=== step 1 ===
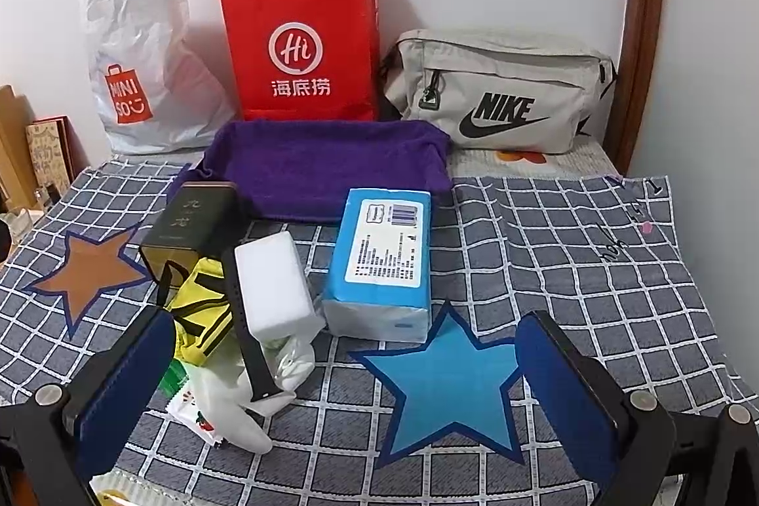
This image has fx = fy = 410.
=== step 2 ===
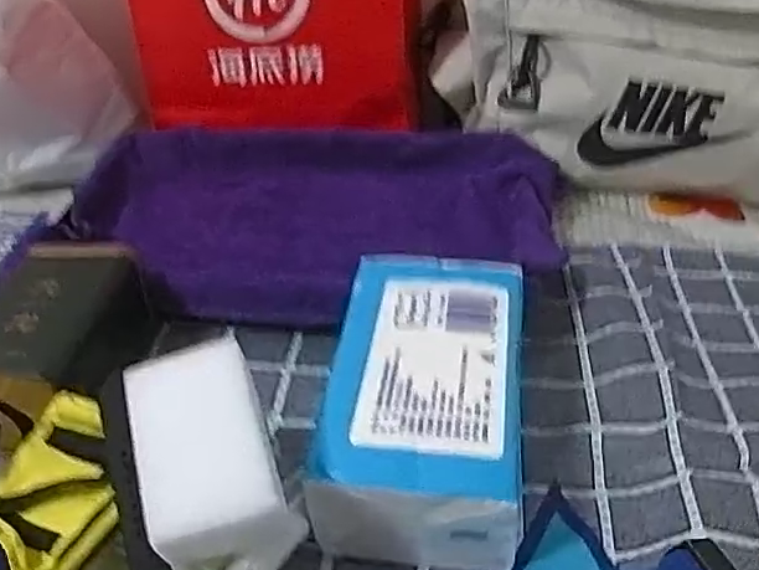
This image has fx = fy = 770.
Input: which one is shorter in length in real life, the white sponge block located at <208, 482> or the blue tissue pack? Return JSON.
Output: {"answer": "white sponge block"}
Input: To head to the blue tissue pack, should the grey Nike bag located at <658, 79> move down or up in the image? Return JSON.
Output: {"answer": "down"}
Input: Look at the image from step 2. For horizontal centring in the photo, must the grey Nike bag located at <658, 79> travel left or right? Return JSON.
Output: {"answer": "left"}
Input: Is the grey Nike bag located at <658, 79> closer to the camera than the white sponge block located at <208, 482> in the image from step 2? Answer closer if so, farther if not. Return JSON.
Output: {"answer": "farther"}
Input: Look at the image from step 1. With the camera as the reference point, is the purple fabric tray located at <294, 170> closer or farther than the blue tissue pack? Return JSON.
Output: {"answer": "farther"}
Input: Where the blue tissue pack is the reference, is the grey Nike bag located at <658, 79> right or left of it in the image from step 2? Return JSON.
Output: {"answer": "right"}
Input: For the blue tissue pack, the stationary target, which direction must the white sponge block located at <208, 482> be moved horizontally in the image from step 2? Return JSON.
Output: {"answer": "right"}
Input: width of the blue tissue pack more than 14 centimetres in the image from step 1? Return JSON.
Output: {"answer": false}
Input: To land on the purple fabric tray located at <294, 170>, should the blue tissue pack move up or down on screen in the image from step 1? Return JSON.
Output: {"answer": "up"}
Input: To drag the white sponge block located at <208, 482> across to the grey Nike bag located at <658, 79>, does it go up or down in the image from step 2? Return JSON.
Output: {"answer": "up"}
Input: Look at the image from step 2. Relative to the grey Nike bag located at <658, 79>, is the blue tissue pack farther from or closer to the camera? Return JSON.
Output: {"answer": "closer"}
